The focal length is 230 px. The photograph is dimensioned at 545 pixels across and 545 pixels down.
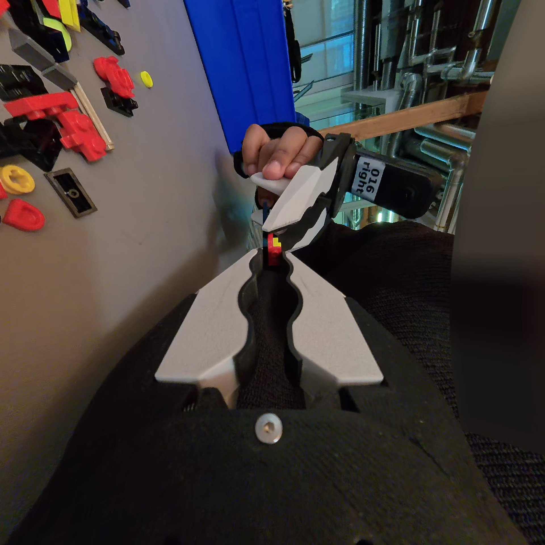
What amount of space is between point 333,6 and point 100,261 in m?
6.759

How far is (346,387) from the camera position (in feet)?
0.206

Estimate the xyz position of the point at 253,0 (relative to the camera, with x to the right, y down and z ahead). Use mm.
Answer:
(-20, -285, 240)

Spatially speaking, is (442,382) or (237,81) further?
(237,81)

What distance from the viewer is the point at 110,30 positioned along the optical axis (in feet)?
0.376

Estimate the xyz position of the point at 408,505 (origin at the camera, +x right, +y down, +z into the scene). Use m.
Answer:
(0.024, 0.041, 0.040)

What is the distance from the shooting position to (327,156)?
0.170 meters

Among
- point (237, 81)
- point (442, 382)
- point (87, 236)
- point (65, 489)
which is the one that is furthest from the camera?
point (237, 81)

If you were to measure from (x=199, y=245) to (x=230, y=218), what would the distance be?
11.2 centimetres

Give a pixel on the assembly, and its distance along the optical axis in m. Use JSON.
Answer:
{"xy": [273, 257], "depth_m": 0.139}

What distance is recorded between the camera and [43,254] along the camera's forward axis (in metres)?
0.073

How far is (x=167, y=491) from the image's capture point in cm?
4.1

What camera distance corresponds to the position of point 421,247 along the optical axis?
0.278 m

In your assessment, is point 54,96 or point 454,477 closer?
point 454,477

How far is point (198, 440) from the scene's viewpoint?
48 millimetres

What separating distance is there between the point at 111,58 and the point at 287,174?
0.117 metres

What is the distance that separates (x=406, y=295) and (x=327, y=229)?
0.667 ft

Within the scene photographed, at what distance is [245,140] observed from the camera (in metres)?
0.227
